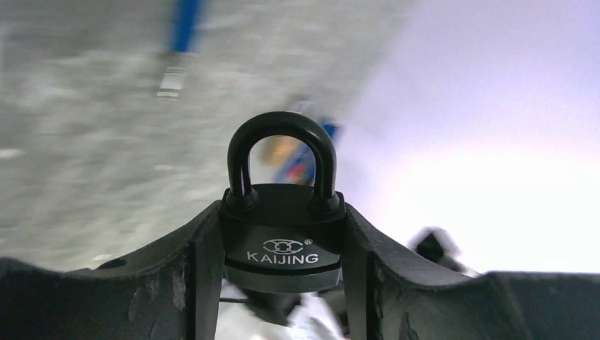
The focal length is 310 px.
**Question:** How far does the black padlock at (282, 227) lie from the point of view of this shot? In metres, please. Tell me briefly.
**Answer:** Approximately 0.119 meters.

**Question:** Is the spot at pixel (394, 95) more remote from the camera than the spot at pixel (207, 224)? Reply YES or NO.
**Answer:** YES

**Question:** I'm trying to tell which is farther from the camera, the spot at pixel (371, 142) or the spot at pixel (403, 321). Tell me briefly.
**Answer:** It's the spot at pixel (371, 142).

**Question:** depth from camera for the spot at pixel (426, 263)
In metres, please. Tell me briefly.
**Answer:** Around 0.080 meters.

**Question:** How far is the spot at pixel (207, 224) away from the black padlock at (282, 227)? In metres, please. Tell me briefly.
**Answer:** Estimated: 0.028 meters.

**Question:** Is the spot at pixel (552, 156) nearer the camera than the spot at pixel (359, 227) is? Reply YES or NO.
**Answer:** NO

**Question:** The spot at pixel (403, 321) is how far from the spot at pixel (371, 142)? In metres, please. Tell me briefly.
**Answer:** I get 0.679 meters.

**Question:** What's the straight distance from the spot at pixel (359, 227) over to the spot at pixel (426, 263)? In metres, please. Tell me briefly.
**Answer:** About 0.031 meters.

